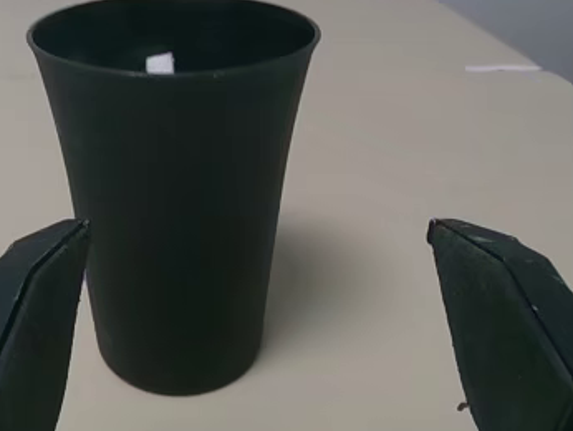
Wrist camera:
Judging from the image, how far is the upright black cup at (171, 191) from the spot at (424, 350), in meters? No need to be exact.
0.12 meters
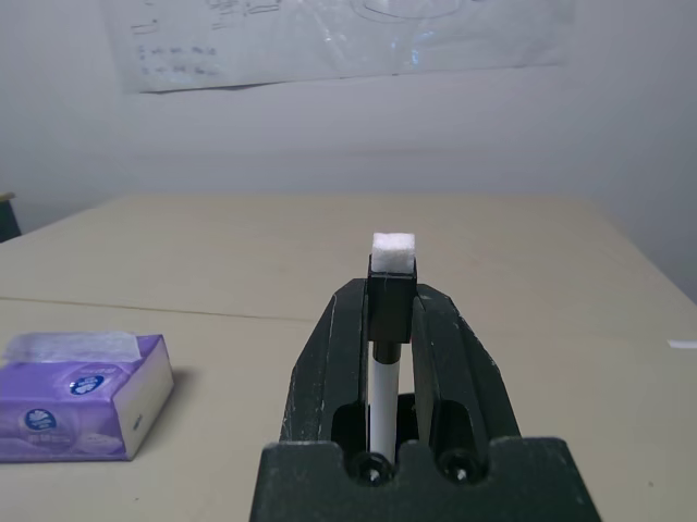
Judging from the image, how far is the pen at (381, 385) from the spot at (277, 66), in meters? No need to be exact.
1.37 meters
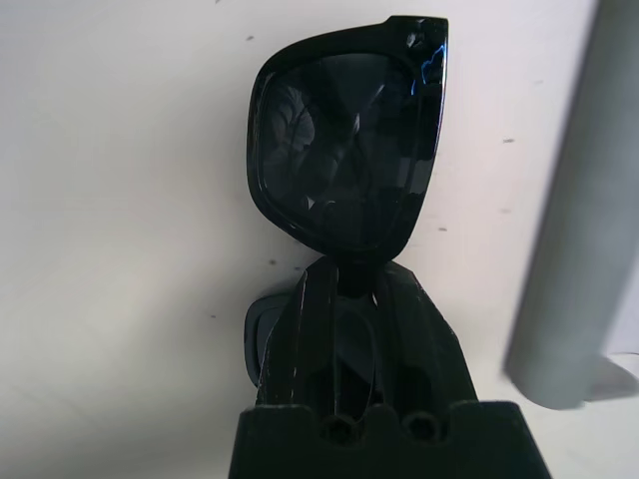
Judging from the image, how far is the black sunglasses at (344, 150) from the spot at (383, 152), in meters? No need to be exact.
0.01 meters
